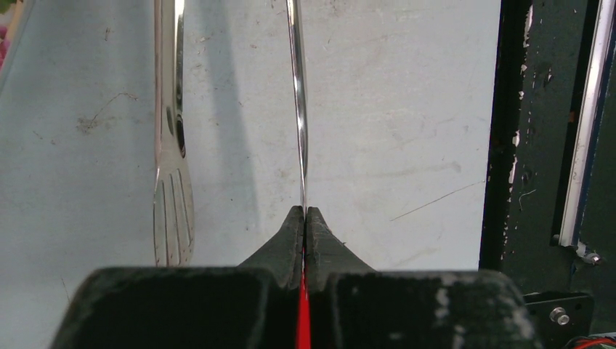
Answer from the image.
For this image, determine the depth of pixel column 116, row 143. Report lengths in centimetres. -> About 19.8 centimetres.
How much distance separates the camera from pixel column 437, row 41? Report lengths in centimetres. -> It's roughly 20.1 centimetres from the lens.
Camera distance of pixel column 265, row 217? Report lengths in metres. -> Roughly 0.221 metres from the viewpoint.
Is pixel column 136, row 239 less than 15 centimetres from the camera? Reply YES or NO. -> NO
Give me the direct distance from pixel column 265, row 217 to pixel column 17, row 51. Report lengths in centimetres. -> 17.6 centimetres or so.
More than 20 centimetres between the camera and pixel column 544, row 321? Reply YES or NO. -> YES
